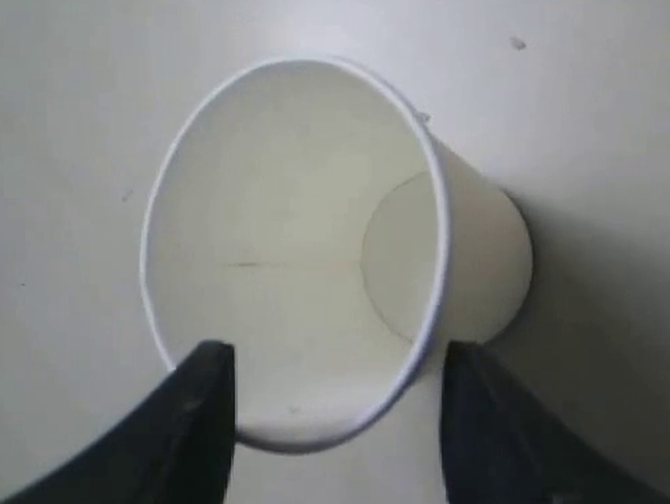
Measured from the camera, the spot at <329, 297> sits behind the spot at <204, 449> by 9.8 cm.
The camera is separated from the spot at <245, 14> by 25.1 cm.
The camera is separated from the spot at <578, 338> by 18.1 cm.
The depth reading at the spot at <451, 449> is 11.3 cm.
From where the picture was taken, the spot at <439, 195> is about 11.3 cm away.
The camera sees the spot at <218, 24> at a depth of 25.7 cm.
